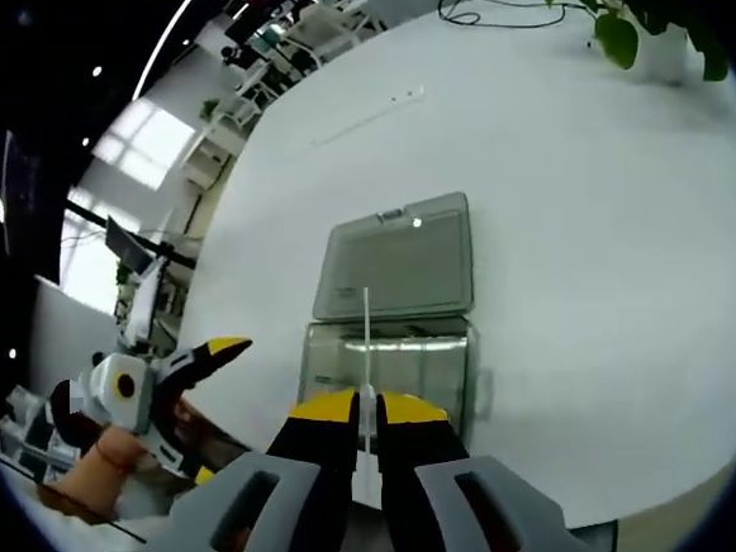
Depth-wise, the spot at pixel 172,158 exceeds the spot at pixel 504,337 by 340.6 cm.
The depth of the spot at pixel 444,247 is 23.2 cm.
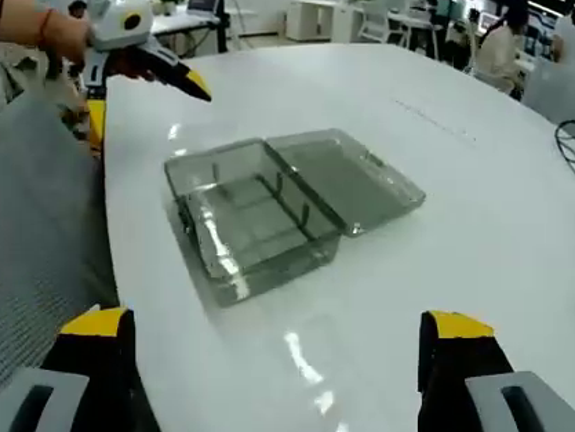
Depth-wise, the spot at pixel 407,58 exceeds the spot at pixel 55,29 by 68.4 cm.
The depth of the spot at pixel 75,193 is 26.6 cm.
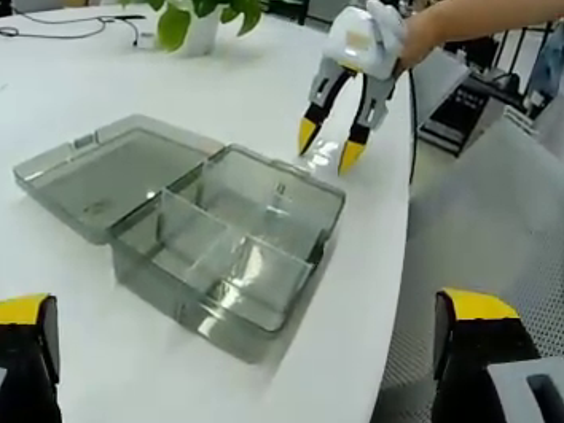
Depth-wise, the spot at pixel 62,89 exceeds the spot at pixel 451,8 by 7.9 cm.
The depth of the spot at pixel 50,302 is 9.1 cm.
